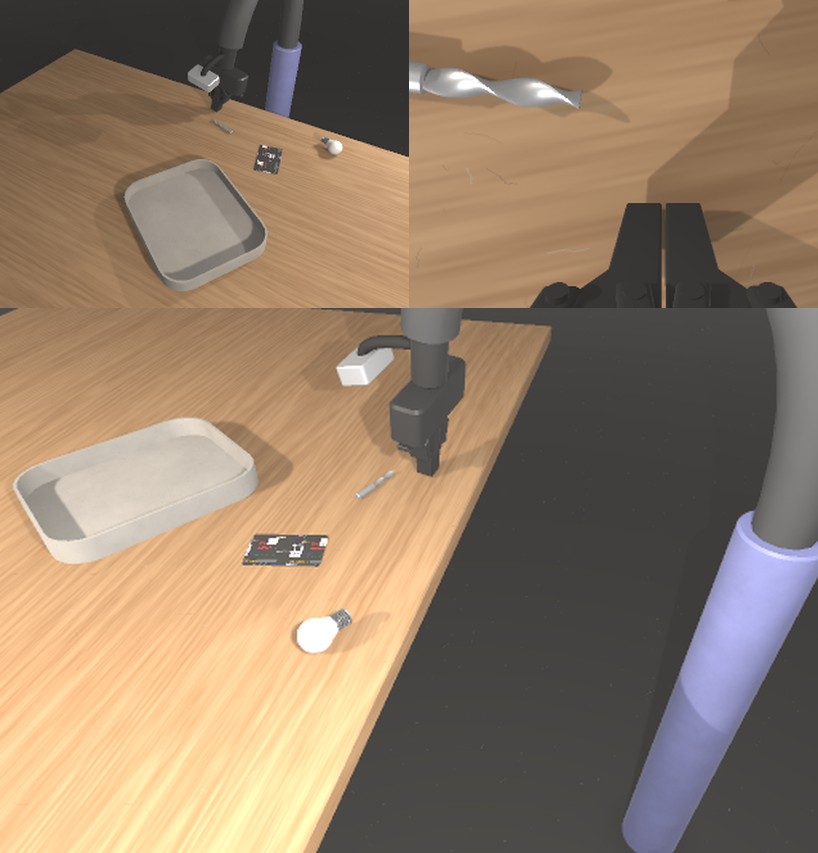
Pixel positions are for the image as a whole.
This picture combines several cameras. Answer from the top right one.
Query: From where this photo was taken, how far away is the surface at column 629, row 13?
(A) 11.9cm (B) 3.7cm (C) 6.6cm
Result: A
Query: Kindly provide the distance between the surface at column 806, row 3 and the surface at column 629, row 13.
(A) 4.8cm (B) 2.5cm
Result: A
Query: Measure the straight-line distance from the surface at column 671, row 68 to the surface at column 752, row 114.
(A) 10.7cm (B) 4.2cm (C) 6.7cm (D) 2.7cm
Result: D
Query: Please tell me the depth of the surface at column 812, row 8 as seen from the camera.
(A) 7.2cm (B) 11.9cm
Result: B
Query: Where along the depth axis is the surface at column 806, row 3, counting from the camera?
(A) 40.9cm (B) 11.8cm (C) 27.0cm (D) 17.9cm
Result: B
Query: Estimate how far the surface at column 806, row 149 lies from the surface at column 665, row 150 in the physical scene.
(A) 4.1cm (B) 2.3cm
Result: A
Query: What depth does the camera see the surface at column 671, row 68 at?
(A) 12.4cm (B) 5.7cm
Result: A
